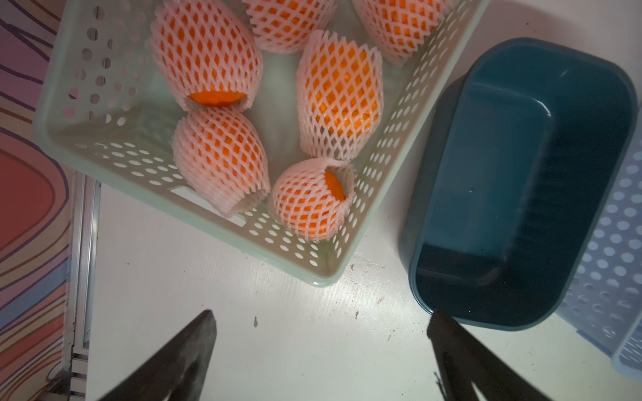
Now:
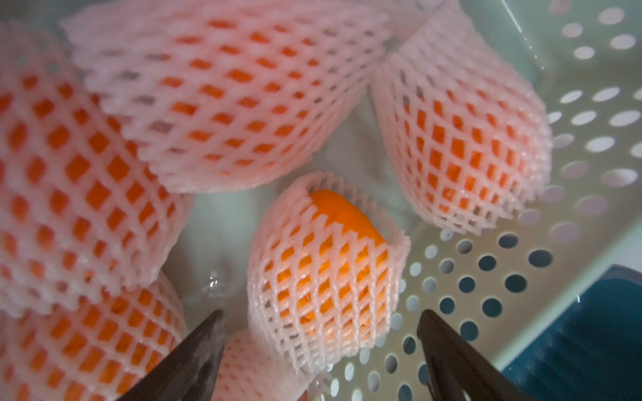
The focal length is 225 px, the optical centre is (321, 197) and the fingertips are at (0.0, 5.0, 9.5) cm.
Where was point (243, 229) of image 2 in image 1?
[288, 103]
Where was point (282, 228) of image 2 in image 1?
[314, 48]
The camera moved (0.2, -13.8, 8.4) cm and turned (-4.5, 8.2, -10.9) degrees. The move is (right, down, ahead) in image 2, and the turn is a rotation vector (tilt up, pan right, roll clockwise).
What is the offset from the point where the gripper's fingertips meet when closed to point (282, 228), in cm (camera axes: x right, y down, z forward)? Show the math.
Same point in image 1: (314, 48)
Lens distortion: small, but non-square pixels can throw off triangulation
Estimated depth ≈ 9.6 cm
Right of the camera = (x - centre x) · depth / focal length = (282 - 321) · 9.6 / 225 = -1.7 cm
Down from the camera = (y - centre y) · depth / focal length = (228 - 197) · 9.6 / 225 = 1.3 cm
From the fingertips = (right, down, depth) - fingertips = (-1.7, 1.3, 9.6) - (0.0, 5.0, 9.5) = (-1.7, -3.7, 0.1) cm
Between the fingers? no
